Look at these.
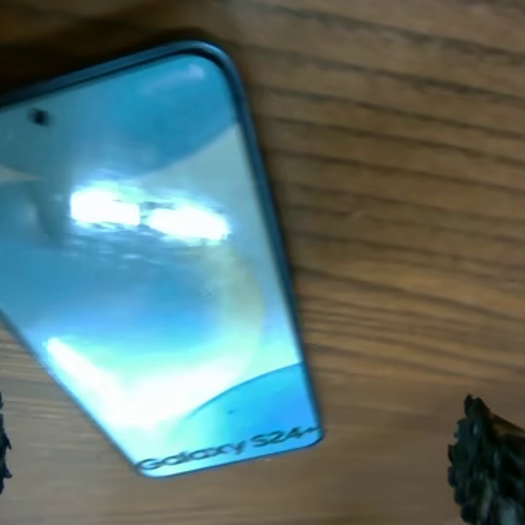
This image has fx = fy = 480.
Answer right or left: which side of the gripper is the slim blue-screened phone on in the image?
left
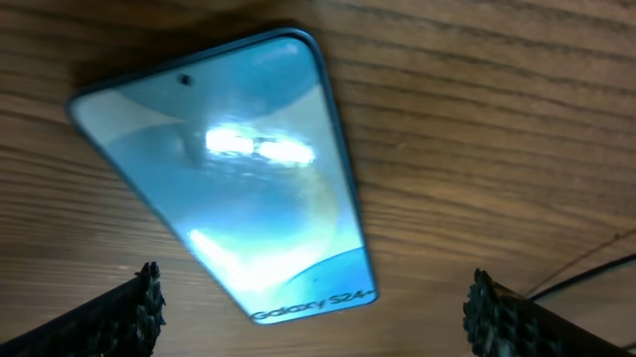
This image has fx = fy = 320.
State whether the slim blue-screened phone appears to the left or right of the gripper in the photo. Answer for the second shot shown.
left
